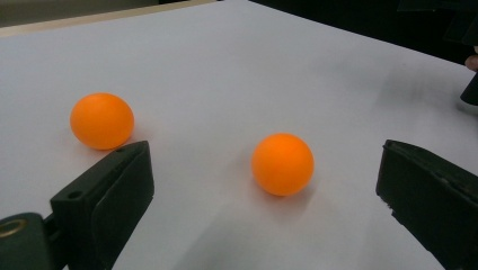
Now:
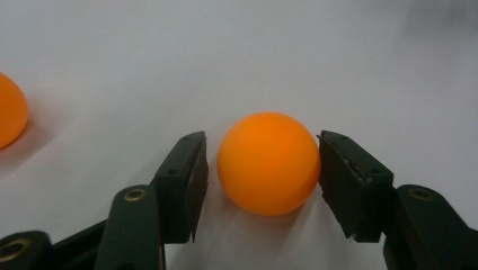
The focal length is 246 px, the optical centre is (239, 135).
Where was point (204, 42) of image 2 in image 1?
[238, 99]
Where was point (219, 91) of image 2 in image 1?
[248, 129]
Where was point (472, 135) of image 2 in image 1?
hidden
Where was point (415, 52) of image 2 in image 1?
[386, 116]
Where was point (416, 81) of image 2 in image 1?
[386, 134]
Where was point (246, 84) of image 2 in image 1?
[266, 127]
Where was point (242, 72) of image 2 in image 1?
[264, 119]
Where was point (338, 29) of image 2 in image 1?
[331, 98]
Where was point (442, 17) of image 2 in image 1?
[406, 96]
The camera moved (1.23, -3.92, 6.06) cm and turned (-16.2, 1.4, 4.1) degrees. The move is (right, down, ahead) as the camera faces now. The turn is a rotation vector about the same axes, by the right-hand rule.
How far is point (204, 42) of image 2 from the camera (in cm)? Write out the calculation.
Same point in image 1: (238, 99)
Lens distortion: small
Without the rotation = (238, 99) rotated by (16.2, -1.4, -4.1) degrees = (226, 23)
Parallax in x = 226 − 204 = 22 px
Pixels from centre = 226 − 239 = -13 px
Depth = (focal length × move right − pixels from centre × move ahead) / parallax = (246 × 1.23 − (-13) × 6.06) / 22 = (302.58 − (-78.78)) / 22 = 381.36 / 22 = 17.3 cm
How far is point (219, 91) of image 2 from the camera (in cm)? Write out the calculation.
Same point in image 1: (248, 129)
Lens distortion: small
Without the rotation = (248, 129) rotated by (16.2, -1.4, -4.1) degrees = (239, 57)
Parallax in y = 57 − 91 = -34 px
Pixels from centre = 57 − 135 = -78 px
Depth = (focal length × move down − pixels from centre × move ahead) / parallax = (246 × (-3.92) − (-78) × 6.06) / (-34) = (-964.32 − (-472.68)) / (-34) = -491.64 / (-34) = 14.5 cm
